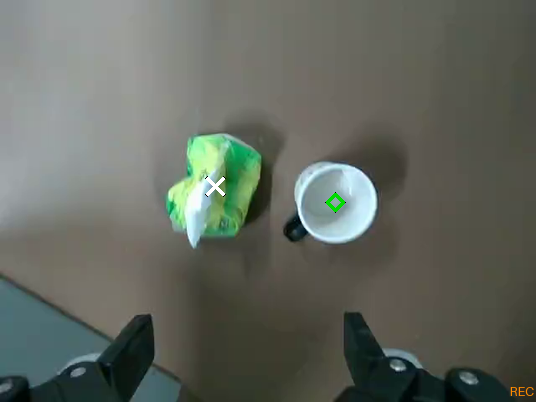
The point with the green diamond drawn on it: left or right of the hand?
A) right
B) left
A
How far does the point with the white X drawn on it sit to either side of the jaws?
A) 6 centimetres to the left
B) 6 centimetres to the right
A
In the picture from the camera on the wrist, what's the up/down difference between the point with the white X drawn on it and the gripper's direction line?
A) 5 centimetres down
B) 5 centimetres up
B
